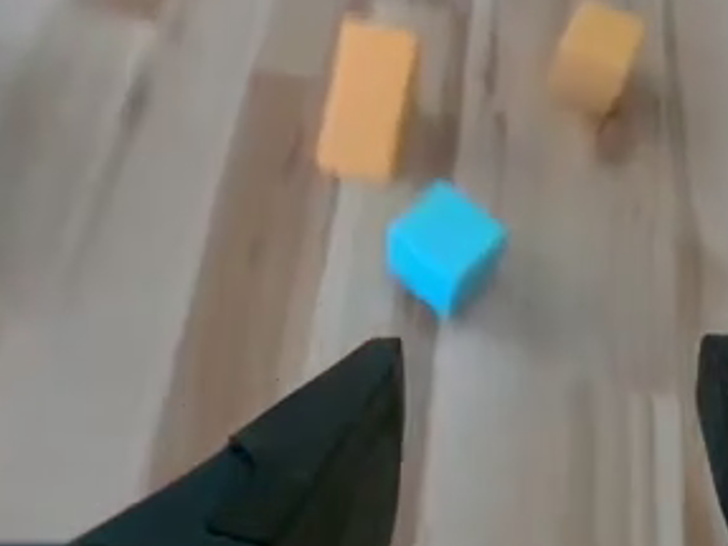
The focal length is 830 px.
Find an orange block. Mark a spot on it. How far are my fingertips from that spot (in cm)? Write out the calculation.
Where the fingertips would meet: pixel (564, 380), depth ≈ 11.0 cm
Orange block: pixel (376, 52), depth ≈ 30.2 cm
Ahead = object depth - fingertip depth = 30.2 - 11.0 = 19.2 cm
Right of the fingertips ≈ -5.1 cm
Down from the fingertips ≈ -8.7 cm
Straight-line distance = √(ahead² + right² + down²) = √(19.2² + (-5.1)² + (-8.7)²) = 21.7 cm
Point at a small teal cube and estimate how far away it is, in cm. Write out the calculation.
Location: (445, 237)
Edge pixels: (405, 286), (482, 209)
Span in the image = √((482 - 405)² + (286 - 209)²) = 109 px
Physical span ≈ 3.9 cm
Depth = focal length · physical span / span in the image = 830 · 3.9 / 109 = 29.7 cm
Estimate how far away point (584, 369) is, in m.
0.295
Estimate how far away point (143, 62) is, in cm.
33.1
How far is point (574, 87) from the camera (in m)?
0.340
